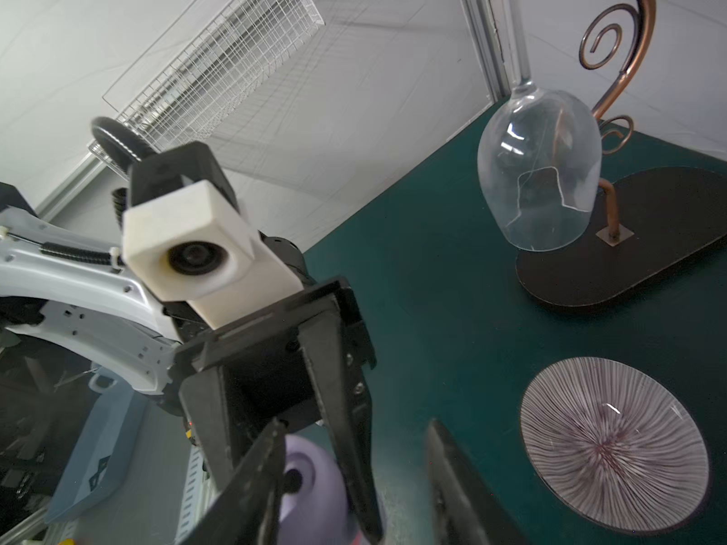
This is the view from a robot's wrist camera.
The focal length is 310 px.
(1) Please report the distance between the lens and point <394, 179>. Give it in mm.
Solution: About 738 millimetres.
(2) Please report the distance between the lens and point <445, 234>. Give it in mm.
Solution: About 530 millimetres.
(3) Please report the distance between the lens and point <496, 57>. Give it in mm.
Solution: About 625 millimetres.
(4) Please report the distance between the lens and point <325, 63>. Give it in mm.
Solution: About 573 millimetres.
